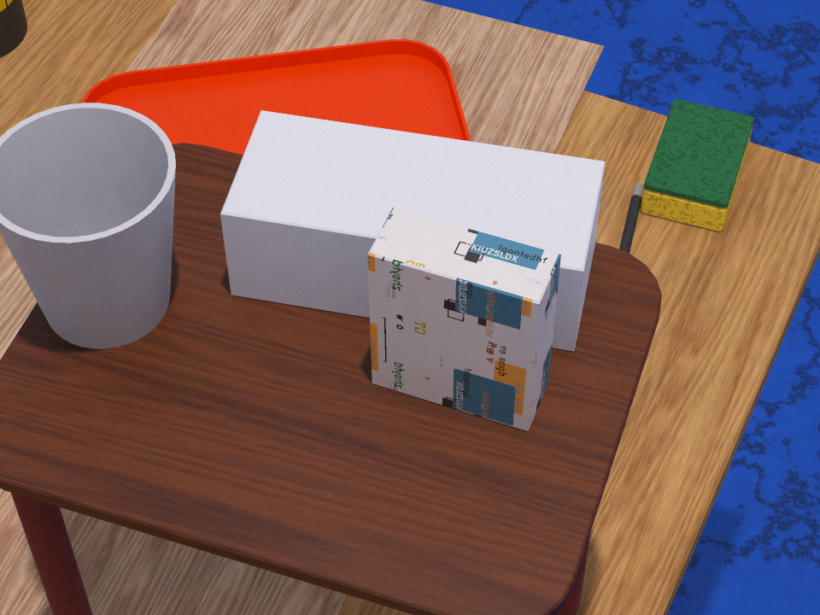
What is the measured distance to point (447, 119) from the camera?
1.214 meters

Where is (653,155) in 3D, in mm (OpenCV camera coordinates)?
(175, -110, 1196)

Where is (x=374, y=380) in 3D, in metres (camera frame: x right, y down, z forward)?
(-0.015, 0.031, 0.698)

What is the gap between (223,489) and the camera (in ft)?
2.191

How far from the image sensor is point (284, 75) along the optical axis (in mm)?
1244

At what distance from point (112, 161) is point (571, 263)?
0.661ft

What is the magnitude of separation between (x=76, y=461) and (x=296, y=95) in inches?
23.56

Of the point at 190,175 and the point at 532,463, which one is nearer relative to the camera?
the point at 532,463

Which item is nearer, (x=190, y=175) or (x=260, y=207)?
(x=260, y=207)

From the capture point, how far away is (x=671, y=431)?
1.040 metres

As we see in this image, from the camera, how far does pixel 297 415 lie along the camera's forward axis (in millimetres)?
691

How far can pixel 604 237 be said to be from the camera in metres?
1.145

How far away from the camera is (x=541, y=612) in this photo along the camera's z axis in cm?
63.2

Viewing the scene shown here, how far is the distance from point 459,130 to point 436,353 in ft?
1.834

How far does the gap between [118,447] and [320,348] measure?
9.6 cm

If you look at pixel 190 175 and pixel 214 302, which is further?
pixel 190 175

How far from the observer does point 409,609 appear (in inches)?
25.07
